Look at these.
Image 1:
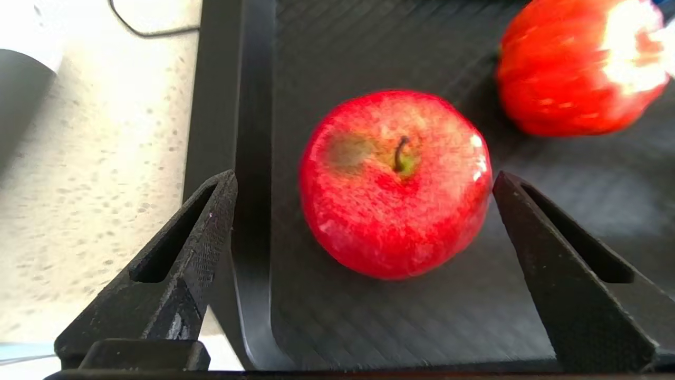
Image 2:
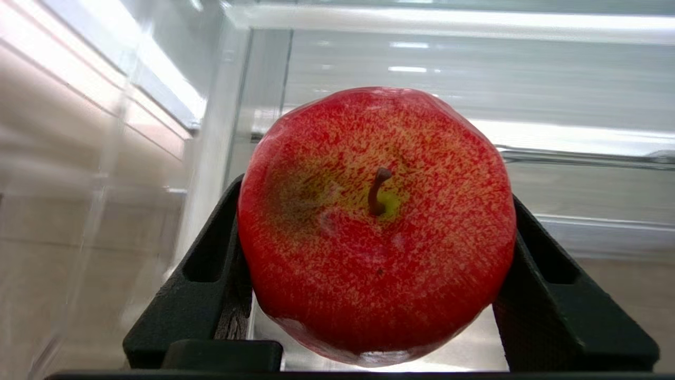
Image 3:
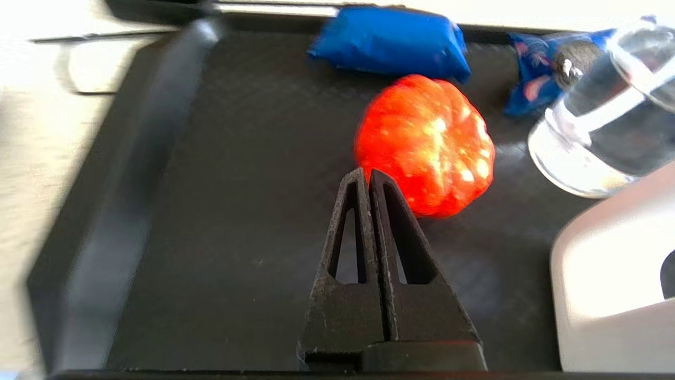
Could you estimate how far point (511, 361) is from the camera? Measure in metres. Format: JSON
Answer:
{"answer_m": 0.179}
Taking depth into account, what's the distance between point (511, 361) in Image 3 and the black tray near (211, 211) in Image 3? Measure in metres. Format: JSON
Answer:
{"answer_m": 0.195}
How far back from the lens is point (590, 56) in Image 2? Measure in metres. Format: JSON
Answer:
{"answer_m": 0.287}
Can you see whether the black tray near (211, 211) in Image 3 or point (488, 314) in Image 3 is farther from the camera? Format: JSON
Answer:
{"answer": "black tray near (211, 211) in Image 3"}
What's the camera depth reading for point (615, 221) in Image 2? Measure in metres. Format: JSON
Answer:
{"answer_m": 0.321}
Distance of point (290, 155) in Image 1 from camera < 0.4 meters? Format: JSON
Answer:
{"answer": true}
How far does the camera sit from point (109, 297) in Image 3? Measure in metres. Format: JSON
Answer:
{"answer_m": 0.190}
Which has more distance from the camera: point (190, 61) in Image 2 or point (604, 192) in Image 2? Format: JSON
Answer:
{"answer": "point (604, 192) in Image 2"}
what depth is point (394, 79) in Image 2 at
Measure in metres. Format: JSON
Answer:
{"answer_m": 0.293}
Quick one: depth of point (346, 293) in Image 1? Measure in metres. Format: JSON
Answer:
{"answer_m": 0.178}
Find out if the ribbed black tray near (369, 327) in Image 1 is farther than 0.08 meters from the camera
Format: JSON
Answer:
{"answer": true}
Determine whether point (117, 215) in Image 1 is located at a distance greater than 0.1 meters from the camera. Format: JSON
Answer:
{"answer": true}
